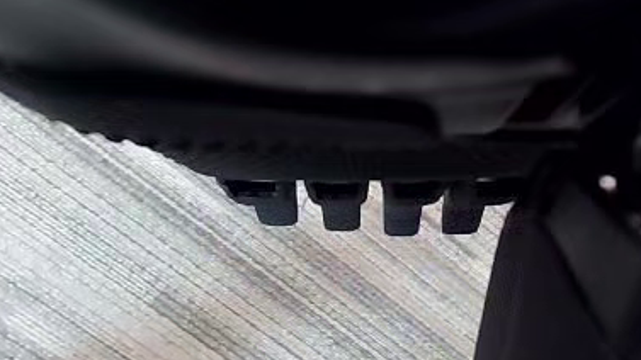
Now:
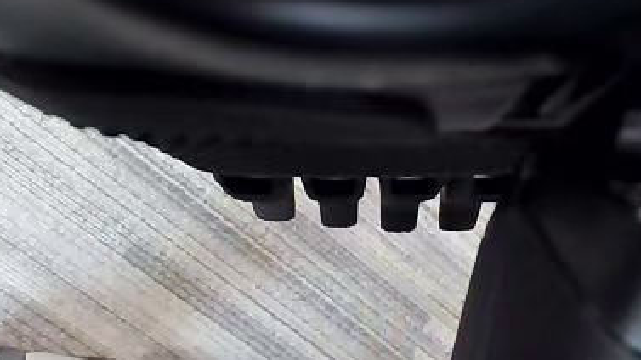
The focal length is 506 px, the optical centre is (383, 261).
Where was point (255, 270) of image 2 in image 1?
[287, 315]
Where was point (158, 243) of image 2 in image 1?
[187, 290]
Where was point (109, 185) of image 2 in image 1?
[135, 231]
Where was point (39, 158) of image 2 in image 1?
[63, 205]
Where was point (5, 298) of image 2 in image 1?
[27, 354]
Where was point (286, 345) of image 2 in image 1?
out of view
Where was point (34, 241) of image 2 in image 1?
[57, 293]
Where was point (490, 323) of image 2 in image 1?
on the gripper
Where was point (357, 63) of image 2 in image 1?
on the gripper
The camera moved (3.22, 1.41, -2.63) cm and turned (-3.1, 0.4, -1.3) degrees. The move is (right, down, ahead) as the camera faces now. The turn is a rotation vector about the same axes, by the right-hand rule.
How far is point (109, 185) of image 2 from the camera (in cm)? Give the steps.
Match in image 1: (135, 231)
Lens distortion: small
Without the rotation = (135, 231) rotated by (3.1, -0.4, 1.3) degrees = (130, 198)
Shift in x = 130 - 109 = 21 px
Pixels from centre = 130 - 383 = -253 px
Depth = (focal length * move right - pixels from centre * move ahead) / shift = (506 * 3.22 - (-253) * (-2.63)) / 21 = (1629.32 - 665.39) / 21 = 963.93 / 21 = 45.9 cm
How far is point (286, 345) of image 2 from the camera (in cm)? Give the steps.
Match in image 1: out of view, so can't triangulate
Estimated depth ~ 50.1 cm
